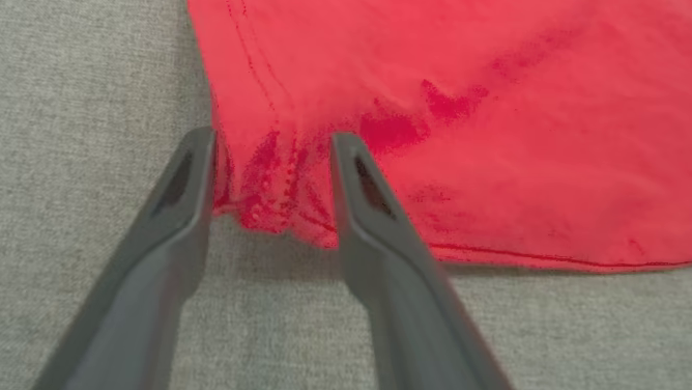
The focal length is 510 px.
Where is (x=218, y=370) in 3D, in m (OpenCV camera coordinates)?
(-0.032, 0.044, 0.131)

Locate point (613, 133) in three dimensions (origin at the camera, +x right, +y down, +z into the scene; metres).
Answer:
(0.102, -0.025, 0.211)

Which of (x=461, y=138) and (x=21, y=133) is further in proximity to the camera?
(x=461, y=138)

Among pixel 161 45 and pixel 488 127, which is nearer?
pixel 161 45

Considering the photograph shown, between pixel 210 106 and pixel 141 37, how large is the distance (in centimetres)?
3.6

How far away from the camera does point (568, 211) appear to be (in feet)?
0.601

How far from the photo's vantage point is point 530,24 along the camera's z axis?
0.721 feet

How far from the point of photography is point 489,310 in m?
0.163

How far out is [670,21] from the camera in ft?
0.840

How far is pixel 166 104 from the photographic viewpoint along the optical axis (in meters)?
0.151

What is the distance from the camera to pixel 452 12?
0.698 feet

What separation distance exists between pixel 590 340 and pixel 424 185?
0.222ft

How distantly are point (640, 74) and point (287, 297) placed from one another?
0.606 feet

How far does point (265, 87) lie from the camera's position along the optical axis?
0.143m

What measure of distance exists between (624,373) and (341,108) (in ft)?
0.379

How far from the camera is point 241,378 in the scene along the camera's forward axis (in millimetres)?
133

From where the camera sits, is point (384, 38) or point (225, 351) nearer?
point (225, 351)

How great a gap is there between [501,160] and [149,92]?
0.395 feet

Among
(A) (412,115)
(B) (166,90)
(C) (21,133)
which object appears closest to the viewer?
(C) (21,133)

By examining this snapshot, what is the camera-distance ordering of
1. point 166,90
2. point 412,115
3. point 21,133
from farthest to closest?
1. point 412,115
2. point 166,90
3. point 21,133

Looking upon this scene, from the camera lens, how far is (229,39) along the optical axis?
6.03 inches

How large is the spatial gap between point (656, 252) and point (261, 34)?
0.153 metres

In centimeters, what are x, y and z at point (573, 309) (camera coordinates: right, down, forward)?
(6.9, 3.4, 17.4)
